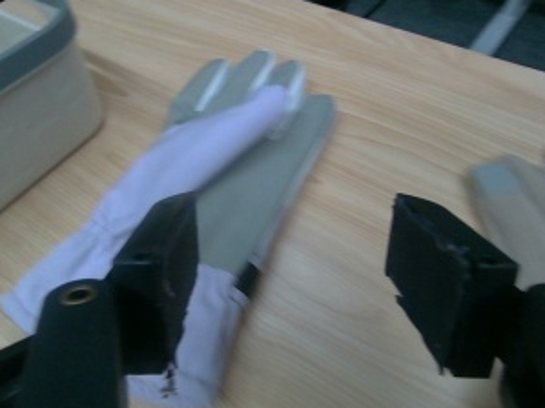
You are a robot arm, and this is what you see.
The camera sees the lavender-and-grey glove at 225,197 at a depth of two hundred twenty-three millimetres.
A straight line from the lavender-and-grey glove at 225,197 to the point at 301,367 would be ninety-eight millimetres long.
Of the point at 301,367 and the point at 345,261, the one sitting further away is the point at 345,261.
